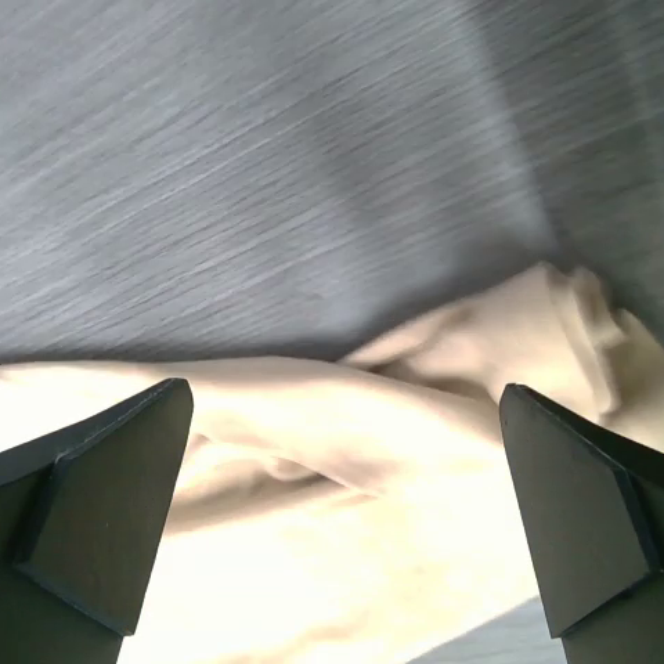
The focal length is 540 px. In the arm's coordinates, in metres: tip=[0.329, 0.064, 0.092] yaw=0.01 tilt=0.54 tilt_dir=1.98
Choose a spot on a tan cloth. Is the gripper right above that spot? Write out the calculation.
Tan cloth: pixel (370, 563)
Where the gripper would land: (386, 310)
Gap right in the image: about -0.004 m
Gap up in the image: about -0.139 m
Image right, in the arm's axes = (cos(yaw), sin(yaw)) = (cos(0.01), sin(0.01)) = (1.000, 0.010)
Image up, in the arm's axes = (-sin(yaw), cos(yaw)) = (-0.010, 1.000)
Move = gap right * image right + gap up * image up = -0.004 * (1.000, 0.010) + (-0.139) * (-0.010, 1.000) = (-0.003, -0.139) m
New position = tip + move = (0.329, 0.064) + (-0.003, -0.139) = (0.326, -0.075) m
Distance to move = sqrt((-0.003)^2 + (-0.139)^2) = 0.139 m
Lined up (within 0.02 m)? 0.139 >= 0.02, so no
